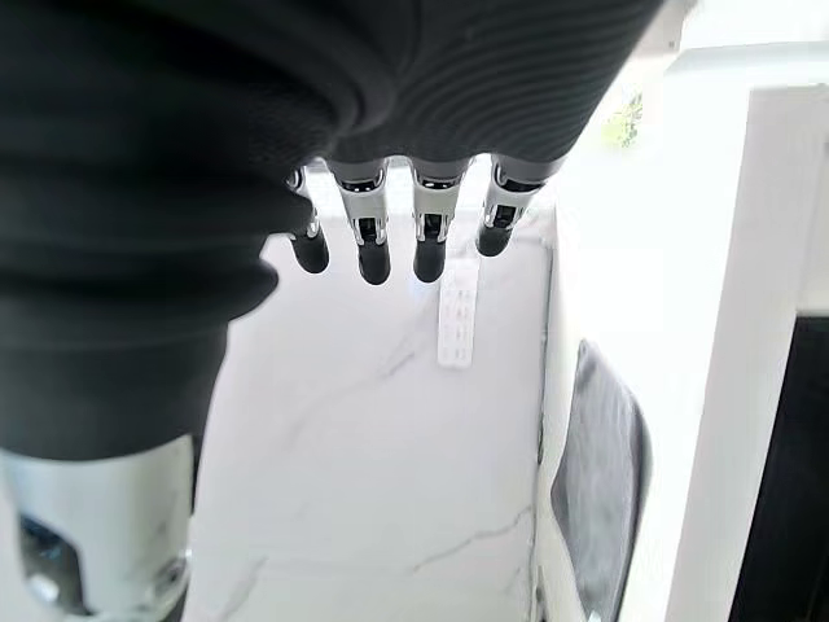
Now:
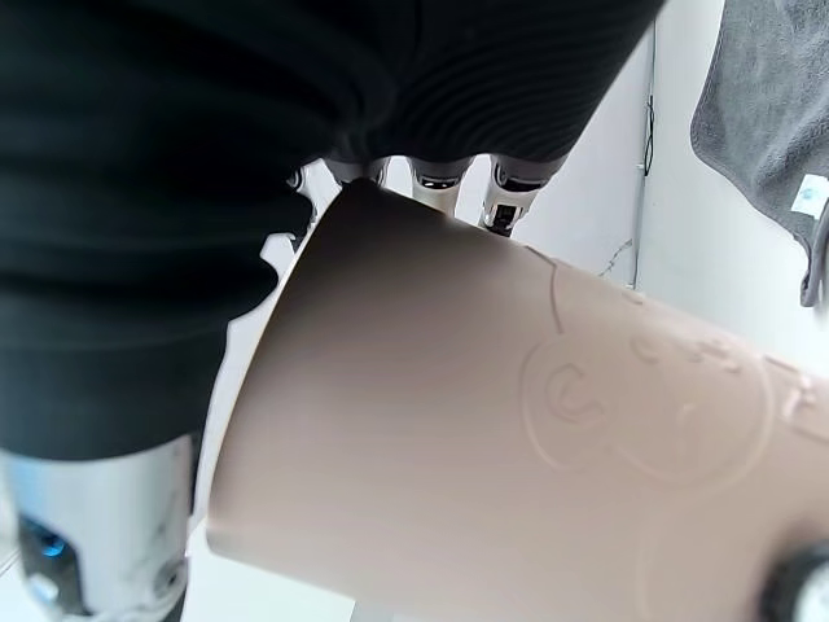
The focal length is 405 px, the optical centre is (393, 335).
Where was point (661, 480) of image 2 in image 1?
out of view
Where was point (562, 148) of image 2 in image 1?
on the gripper
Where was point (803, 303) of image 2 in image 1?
out of view
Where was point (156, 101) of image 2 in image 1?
on the gripper
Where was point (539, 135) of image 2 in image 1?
on the gripper
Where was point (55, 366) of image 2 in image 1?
on the gripper
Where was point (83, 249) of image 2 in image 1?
on the gripper
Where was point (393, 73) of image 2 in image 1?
on the gripper
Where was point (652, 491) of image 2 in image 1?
out of view
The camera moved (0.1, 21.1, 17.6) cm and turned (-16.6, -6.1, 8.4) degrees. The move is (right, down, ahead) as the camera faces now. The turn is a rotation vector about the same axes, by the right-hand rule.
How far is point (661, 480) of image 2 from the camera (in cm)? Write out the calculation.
Match in image 1: out of view, so can't triangulate
Depth by eye: about 7.3 cm
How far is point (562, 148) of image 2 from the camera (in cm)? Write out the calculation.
Match in image 1: it moves with the camera, so can't triangulate
Depth by eye: about 8.4 cm
